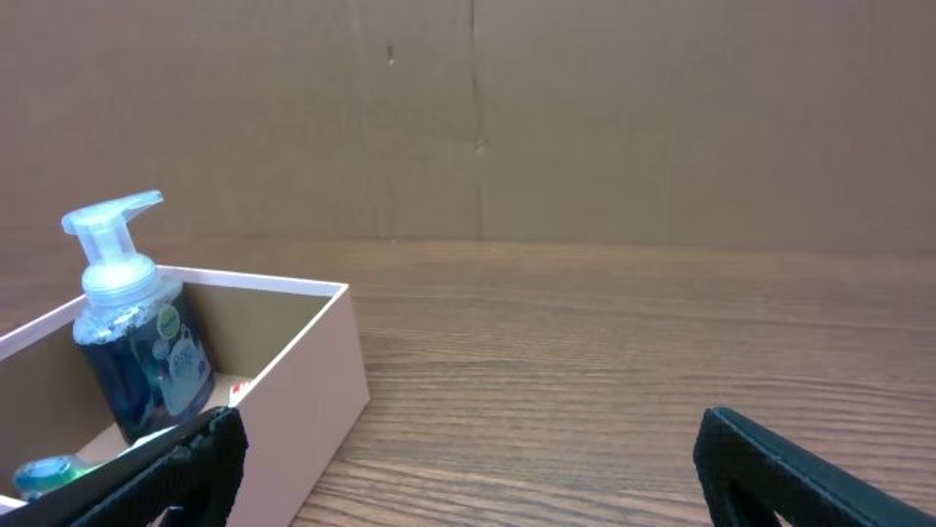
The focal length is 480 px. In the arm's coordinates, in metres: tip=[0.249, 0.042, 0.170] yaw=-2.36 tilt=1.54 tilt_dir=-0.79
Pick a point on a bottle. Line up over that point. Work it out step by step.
Bottle: pixel (135, 330)
Where the gripper would land: below the picture
Gap right in the picture ≈ -0.221 m
Gap up in the picture ≈ 0.184 m
Picture right, in the arm's axes = (cos(yaw), sin(yaw)) = (cos(-2.36), sin(-2.36)) = (-0.710, -0.704)
Picture up, in the arm's axes = (-sin(yaw), cos(yaw)) = (0.704, -0.710)
Move = gap right * picture right + gap up * picture up = -0.221 * (-0.710, -0.704) + 0.184 * (0.704, -0.710) = (0.286, 0.025) m
New position = tip + move = (0.249, 0.042) + (0.286, 0.025) = (0.535, 0.067) m
Length of the move = sqrt(0.286^2 + 0.025^2) = 0.287 m
Lined up before moving (within 0.02 m)? 0.287 >= 0.02, so no
